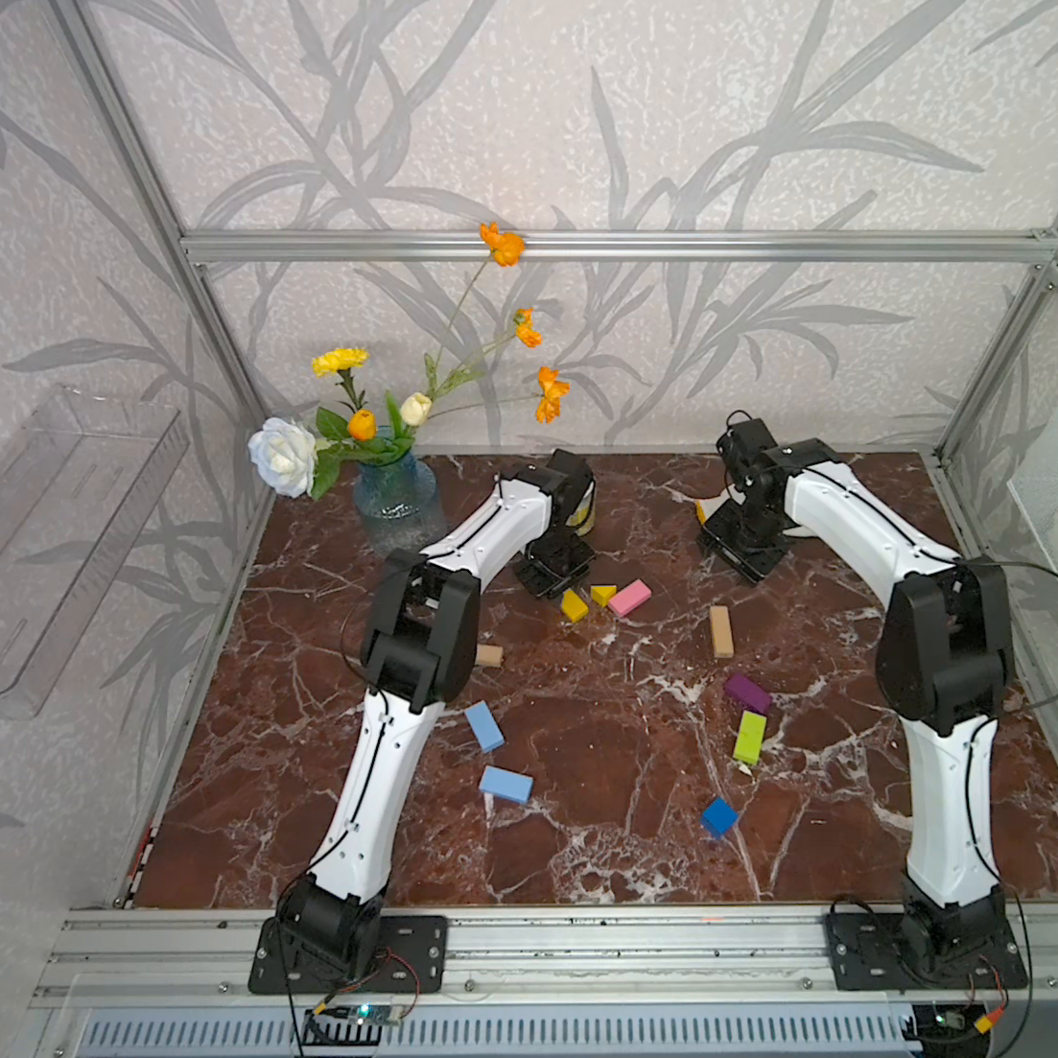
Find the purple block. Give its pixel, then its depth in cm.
(752, 693), 94.8 cm
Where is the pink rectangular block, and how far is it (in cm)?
(629, 599), 103.4 cm
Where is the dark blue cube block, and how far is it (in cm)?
(718, 817), 83.9 cm
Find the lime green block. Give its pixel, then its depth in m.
(748, 745), 0.894 m
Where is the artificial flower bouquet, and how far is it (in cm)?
(289, 457), 76.0 cm
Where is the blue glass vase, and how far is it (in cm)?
(404, 489), 101.2 cm
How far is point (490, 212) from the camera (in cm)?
94.8
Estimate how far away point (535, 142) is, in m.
0.88
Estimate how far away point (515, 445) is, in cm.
126.9
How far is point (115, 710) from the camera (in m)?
0.86
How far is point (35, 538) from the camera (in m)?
0.75
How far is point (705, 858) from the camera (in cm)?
81.9
